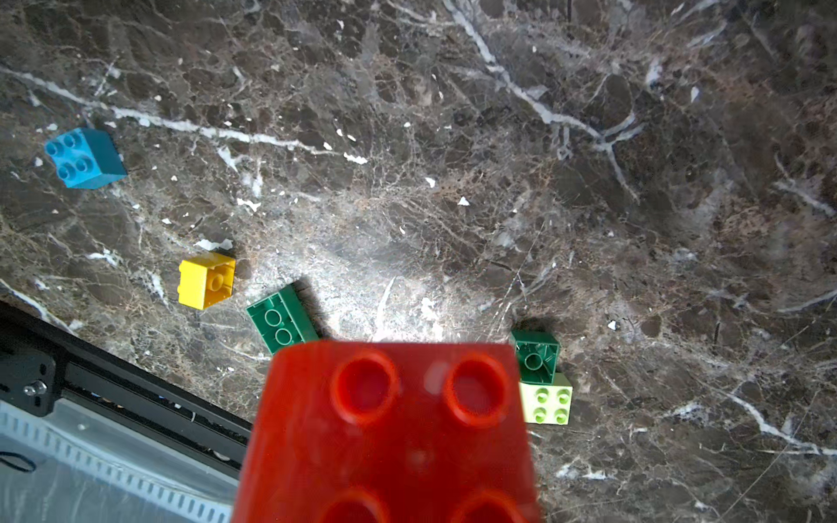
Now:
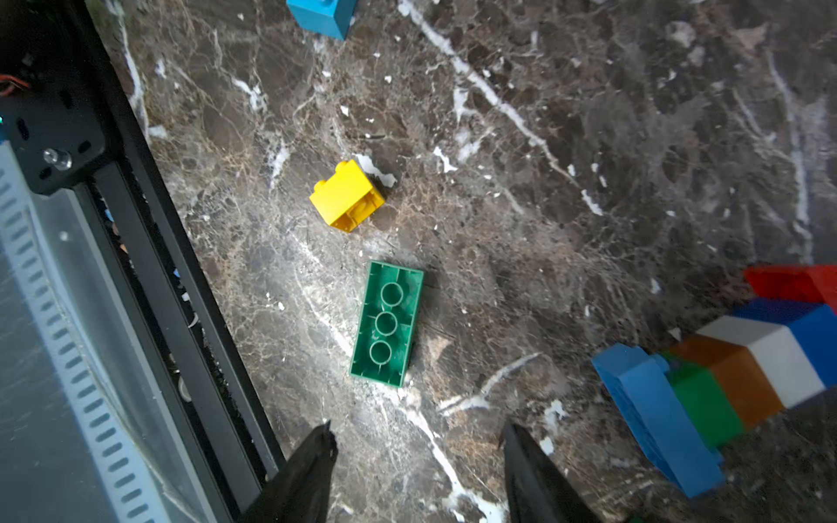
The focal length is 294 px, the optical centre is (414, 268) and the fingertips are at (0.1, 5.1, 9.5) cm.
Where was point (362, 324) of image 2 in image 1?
[271, 348]
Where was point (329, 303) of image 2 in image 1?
[255, 345]
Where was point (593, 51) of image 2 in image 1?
[280, 49]
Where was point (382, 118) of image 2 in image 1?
[192, 207]
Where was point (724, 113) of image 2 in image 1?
[392, 23]
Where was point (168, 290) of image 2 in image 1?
[165, 410]
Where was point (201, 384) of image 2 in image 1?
[225, 445]
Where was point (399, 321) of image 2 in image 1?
[289, 328]
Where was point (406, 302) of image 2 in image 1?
[285, 314]
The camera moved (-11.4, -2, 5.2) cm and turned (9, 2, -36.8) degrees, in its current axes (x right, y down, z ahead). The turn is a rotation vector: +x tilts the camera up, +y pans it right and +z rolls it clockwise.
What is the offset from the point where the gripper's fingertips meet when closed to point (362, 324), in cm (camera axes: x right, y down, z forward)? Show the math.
Match in image 1: (271, 348)
Lens distortion: small
With the camera's turn undone = (271, 348) rotated by (-9, -2, 36.8) degrees = (219, 286)
Disparity in x = 219 - 362 = -143 px
Pixels from centre = 219 - 414 = -195 px
Depth = (focal length * move right - pixels from centre * move ahead) / disparity = (294 * (-11.4) - (-195) * 5.2) / (-143) = (-3351.6 - (-1014)) / (-143) = -2337.6 / (-143) = 16.3 cm
Right of the camera ~ -2.9 cm
Down from the camera ~ 2.9 cm
Offset = (right, down, depth) - fingertips = (-2.9, 2.9, 16.3) - (0.1, 5.1, 9.5) = (-3.0, -2.2, 6.8) cm
Between the fingers? no
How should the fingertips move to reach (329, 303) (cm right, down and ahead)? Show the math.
Match in image 1: (255, 345)
Lens distortion: small
With the camera's turn undone = (255, 345) rotated by (-9, -2, 36.8) degrees = (208, 273)
Disparity in x = 208 - 329 = -121 px
Pixels from centre = 208 - 414 = -206 px
Depth = (focal length * move right - pixels from centre * move ahead) / disparity = (294 * (-11.4) - (-206) * 5.2) / (-121) = (-3351.6 - (-1071.2)) / (-121) = -2280.4 / (-121) = 18.8 cm
Right of the camera ~ -5.5 cm
Down from the camera ~ 2.1 cm
Offset = (right, down, depth) - fingertips = (-5.5, 2.1, 18.8) - (0.1, 5.1, 9.5) = (-5.6, -3.0, 9.3) cm
Between the fingers? no
